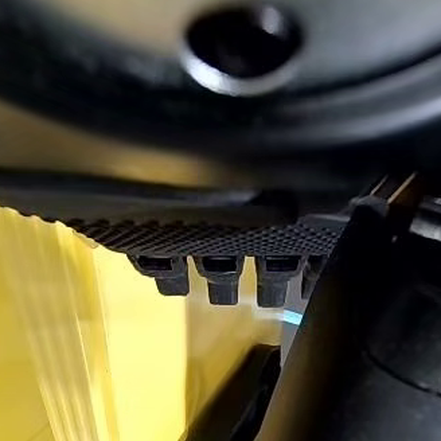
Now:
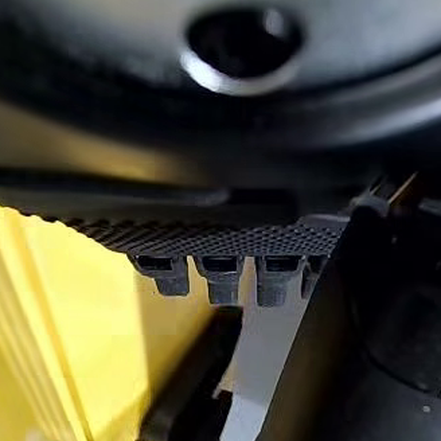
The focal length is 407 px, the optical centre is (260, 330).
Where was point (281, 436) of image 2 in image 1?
on the gripper
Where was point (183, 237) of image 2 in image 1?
on the gripper
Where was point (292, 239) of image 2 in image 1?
on the gripper
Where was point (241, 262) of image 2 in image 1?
on the gripper
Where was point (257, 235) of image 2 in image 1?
on the gripper
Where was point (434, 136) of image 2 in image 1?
on the gripper
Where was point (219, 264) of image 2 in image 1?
on the gripper
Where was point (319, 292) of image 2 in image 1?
on the gripper
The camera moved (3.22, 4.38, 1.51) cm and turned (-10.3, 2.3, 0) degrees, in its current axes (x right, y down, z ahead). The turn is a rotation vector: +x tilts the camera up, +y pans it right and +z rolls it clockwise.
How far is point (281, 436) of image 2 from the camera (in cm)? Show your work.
Match in image 1: it moves with the camera, so can't triangulate
Depth ≈ 6.9 cm
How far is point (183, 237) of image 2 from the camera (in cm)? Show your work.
Match in image 1: it moves with the camera, so can't triangulate
Depth ≈ 9.9 cm
